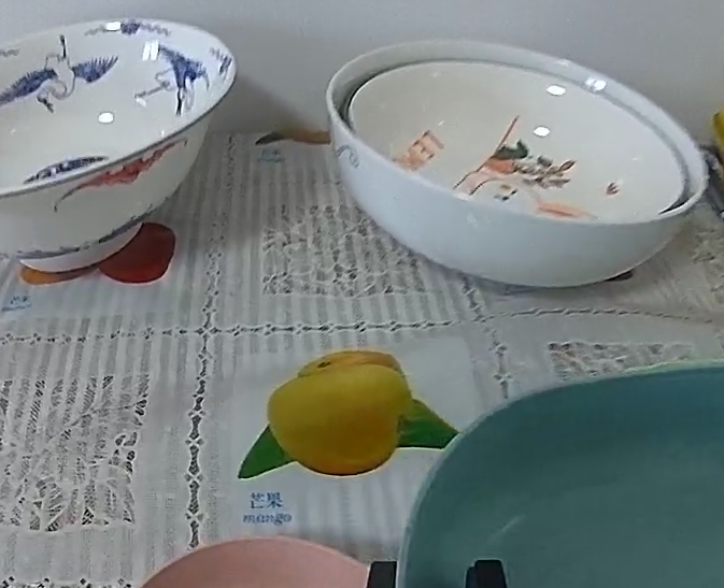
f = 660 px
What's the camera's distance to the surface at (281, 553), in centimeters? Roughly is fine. Roughly 19 cm.
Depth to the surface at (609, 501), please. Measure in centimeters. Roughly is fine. It's roughly 14 cm from the lens.
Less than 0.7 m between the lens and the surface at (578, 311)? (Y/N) Y
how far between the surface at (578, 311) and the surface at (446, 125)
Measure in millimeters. 150 mm or so.
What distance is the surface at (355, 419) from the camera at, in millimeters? The camera is 249 mm from the surface at (355, 419).
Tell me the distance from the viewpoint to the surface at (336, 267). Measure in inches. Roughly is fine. It's about 13 in away.
